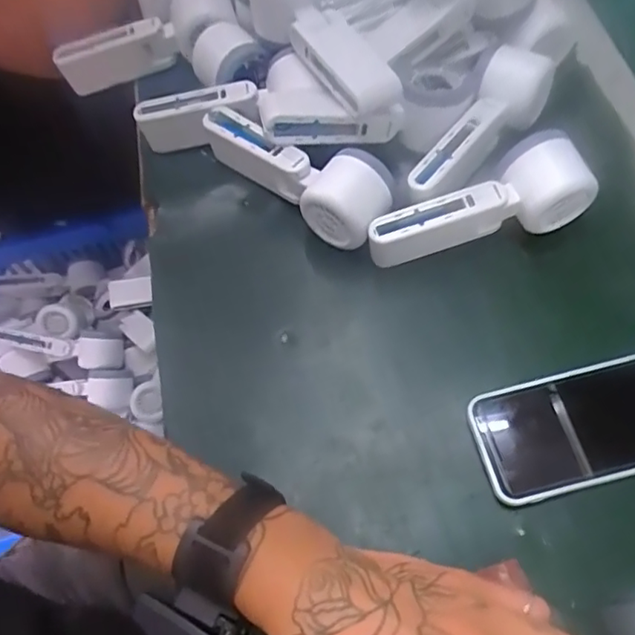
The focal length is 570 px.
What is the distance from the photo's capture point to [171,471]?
0.996ft

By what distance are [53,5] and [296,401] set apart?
37.5cm

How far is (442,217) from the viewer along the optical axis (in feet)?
1.32

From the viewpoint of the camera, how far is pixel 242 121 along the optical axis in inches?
17.59

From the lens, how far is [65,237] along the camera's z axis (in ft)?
2.77

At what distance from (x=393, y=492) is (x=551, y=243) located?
0.22 m

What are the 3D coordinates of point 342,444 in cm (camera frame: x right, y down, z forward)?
(1.6, 8.4, 37.6)

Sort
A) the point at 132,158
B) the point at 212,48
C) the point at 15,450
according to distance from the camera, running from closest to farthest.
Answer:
1. the point at 15,450
2. the point at 212,48
3. the point at 132,158

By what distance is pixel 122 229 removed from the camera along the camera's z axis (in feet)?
2.76

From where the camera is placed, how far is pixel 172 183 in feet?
1.72

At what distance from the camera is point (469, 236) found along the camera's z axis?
42.7 cm

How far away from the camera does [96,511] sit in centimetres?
29.4

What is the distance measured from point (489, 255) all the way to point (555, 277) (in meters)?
0.05

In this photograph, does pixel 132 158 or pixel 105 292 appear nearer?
pixel 132 158

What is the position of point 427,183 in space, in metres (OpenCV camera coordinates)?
(0.079, -0.095, 0.414)

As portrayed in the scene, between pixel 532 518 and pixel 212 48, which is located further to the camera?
pixel 212 48

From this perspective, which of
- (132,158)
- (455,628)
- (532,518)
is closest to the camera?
(455,628)

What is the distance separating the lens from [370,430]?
0.38 meters

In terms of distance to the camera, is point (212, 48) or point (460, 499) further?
point (212, 48)

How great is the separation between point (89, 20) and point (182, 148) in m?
0.14

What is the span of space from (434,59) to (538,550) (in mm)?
361

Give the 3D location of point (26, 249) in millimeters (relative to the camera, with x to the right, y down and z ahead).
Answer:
(-424, -97, 860)

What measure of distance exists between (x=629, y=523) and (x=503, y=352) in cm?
12.9
